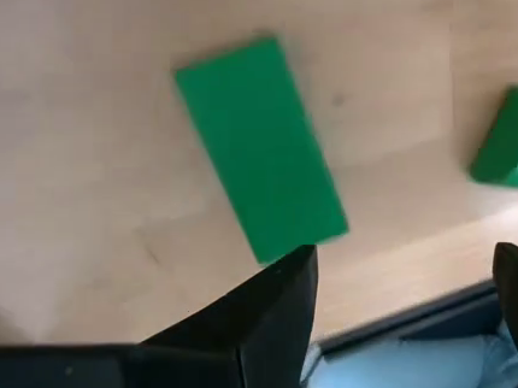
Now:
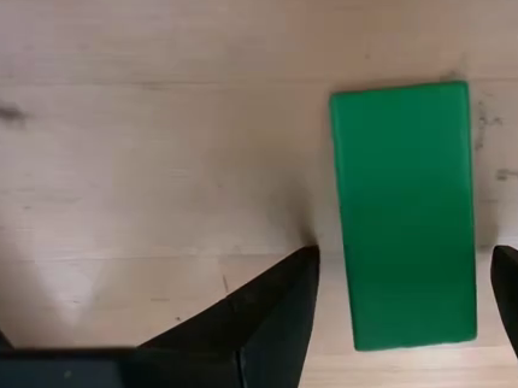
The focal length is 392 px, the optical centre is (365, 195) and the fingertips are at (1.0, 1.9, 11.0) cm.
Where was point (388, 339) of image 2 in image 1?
[280, 244]
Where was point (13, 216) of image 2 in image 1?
out of view
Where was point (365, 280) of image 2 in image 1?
[246, 208]
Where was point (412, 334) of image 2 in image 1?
[297, 237]
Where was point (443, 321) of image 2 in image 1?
[319, 223]
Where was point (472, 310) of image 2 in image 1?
[339, 208]
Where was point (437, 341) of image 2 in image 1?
[318, 238]
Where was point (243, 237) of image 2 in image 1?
[147, 211]
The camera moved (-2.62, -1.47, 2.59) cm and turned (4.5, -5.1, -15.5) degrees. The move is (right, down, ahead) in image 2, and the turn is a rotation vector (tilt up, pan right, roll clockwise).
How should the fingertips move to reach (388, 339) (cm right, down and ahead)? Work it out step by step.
In image 1: (280, 244)
Lens distortion: small
Without the rotation = (280, 244) rotated by (-4.5, 5.1, 15.5) degrees = (301, 254)
Parallax in x = 301 - 388 = -87 px
Pixels from centre = 301 - 365 = -64 px
Depth = (focal length × move right - pixels from centre × move ahead) / parallax = (392 × (-2.62) - (-64) × 2.59) / (-87) = (-1027.04 - (-165.76)) / (-87) = -861.28 / (-87) = 9.9 cm
Right of the camera = (x - centre x) × depth / focal length = (388 - 365) × 9.9 / 392 = 0.6 cm
Down from the camera = (y - centre y) × depth / focal length = (339 - 195) × 9.9 / 392 = 3.6 cm
From the fingertips = (right, down, depth) - fingertips = (0.6, 3.6, 9.9) - (1.0, 1.9, 11.0) = (-0.4, 1.7, -1.1) cm
Would closing now pinch that exact spot? maybe
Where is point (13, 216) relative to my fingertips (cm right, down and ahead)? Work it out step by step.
In image 1: out of view, so can't triangulate
Depth by eye ≈ 9.9 cm
Right of the camera = (x - centre x) × depth / focal length = (13 - 365) × 9.9 / 392 = -8.9 cm
Down from the camera = (y - centre y) × depth / focal length = (216 - 195) × 9.9 / 392 = 0.5 cm
From the fingertips = (right, down, depth) - fingertips = (-8.9, 0.5, 9.9) - (1.0, 1.9, 11.0) = (-9.9, -1.4, -1.1) cm
Would closing now pinch that exact spot? no
